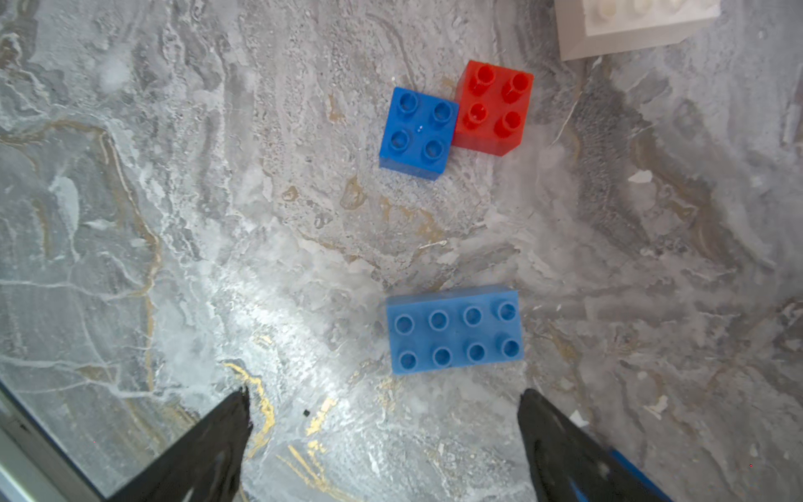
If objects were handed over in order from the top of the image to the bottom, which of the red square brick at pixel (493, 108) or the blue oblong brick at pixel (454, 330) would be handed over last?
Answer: The blue oblong brick
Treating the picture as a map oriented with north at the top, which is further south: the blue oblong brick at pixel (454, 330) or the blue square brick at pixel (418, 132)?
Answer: The blue oblong brick
